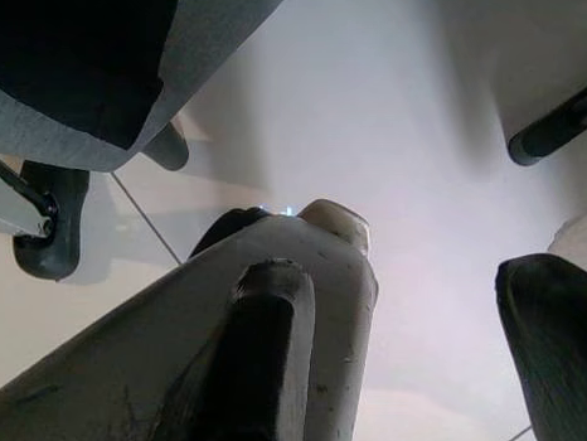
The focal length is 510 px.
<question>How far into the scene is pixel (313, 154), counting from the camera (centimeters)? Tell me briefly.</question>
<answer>Roughly 60.9 cm from the viewpoint.</answer>
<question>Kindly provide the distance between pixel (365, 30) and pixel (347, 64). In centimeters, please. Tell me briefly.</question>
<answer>Just about 4.4 cm.</answer>
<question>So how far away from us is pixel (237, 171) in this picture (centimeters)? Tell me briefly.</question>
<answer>Depth: 62.0 cm.</answer>
